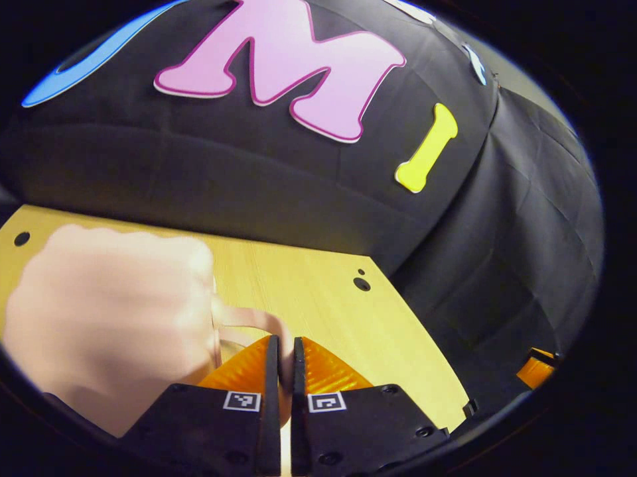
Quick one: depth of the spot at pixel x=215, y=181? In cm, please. about 32.8 centimetres
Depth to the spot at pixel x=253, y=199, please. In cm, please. about 39.3 centimetres
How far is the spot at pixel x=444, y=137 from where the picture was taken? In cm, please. about 43.4 centimetres
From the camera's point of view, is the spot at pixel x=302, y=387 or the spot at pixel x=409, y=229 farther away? the spot at pixel x=409, y=229
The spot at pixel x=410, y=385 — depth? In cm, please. about 32.6 centimetres
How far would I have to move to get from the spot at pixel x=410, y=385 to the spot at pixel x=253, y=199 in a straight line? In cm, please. about 56.0 centimetres
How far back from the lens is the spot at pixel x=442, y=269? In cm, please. about 76.7 centimetres
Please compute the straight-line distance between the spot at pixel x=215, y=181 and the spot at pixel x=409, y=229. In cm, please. about 60.4 centimetres
